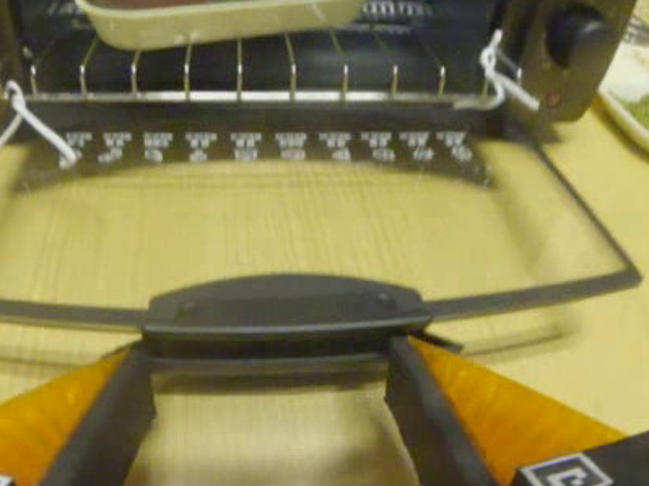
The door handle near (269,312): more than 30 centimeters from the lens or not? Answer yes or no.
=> No
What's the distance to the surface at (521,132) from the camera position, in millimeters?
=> About 280 millimeters
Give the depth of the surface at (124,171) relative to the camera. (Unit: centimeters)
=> About 24.8 centimeters
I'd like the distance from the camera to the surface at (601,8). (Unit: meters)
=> About 0.222 meters
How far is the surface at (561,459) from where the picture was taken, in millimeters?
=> About 86 millimeters
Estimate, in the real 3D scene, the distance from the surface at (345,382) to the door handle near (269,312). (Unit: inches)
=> About 2.2 inches
